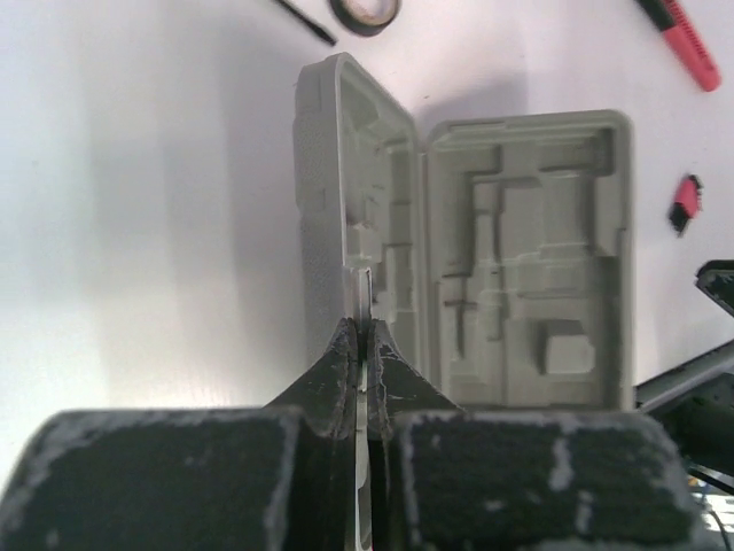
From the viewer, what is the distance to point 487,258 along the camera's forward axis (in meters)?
0.28

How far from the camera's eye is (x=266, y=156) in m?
0.24

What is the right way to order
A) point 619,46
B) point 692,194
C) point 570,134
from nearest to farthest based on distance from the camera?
point 570,134
point 619,46
point 692,194

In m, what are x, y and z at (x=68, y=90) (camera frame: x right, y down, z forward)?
(-0.133, -0.082, 0.194)

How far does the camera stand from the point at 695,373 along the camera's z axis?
1.532ft

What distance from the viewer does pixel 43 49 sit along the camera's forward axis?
0.620 ft

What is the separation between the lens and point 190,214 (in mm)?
221

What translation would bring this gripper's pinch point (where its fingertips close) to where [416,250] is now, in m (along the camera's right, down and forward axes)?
(0.030, -0.034, 0.122)

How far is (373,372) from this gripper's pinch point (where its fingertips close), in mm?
49

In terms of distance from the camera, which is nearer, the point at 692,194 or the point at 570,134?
the point at 570,134

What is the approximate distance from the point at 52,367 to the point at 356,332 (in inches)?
6.00

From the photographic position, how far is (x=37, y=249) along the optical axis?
19.1 cm

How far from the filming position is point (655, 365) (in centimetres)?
43.9

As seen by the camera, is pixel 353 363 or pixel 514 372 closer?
pixel 353 363

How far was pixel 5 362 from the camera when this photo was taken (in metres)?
0.19

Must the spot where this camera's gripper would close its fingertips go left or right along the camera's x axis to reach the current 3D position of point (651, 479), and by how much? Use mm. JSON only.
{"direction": "right", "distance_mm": 22}

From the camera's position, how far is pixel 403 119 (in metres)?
0.25

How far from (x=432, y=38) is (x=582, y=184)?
0.439 feet

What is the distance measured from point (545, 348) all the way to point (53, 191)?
0.909 ft

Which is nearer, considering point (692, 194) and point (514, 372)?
point (514, 372)

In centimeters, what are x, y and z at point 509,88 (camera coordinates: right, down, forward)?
(10.2, -13.7, 32.4)

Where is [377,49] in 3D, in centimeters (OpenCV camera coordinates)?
(0.5, -13.7, 26.9)

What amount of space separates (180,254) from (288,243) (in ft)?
0.18

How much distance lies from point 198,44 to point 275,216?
0.09m

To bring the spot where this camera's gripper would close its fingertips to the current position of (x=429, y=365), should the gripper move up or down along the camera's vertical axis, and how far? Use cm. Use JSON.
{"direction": "down", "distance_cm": 3.9}

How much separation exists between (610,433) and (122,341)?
222mm

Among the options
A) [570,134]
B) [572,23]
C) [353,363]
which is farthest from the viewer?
[572,23]
